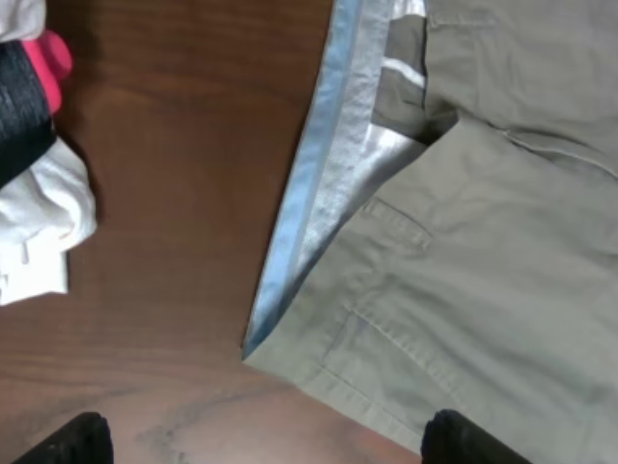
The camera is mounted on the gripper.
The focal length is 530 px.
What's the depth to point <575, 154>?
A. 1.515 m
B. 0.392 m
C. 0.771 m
B
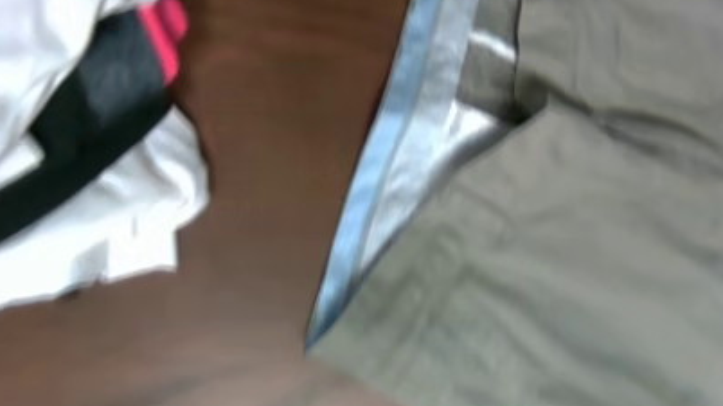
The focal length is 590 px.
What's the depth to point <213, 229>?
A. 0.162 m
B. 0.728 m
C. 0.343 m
C
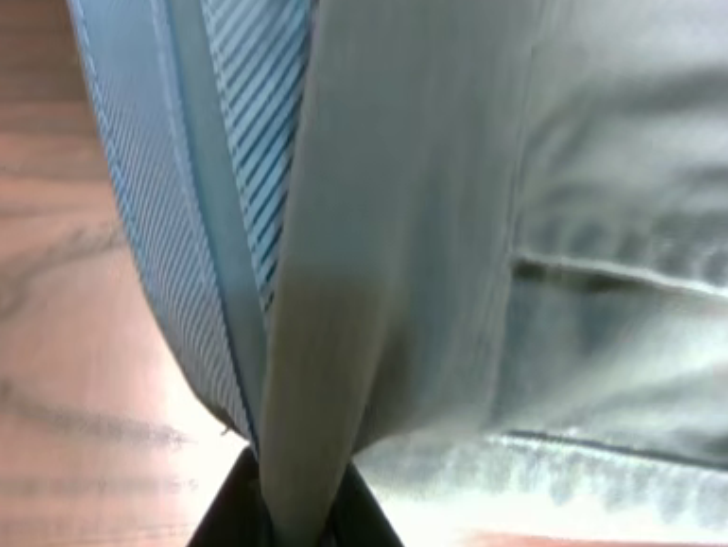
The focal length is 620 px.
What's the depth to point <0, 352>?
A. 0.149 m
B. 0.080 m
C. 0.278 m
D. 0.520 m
A
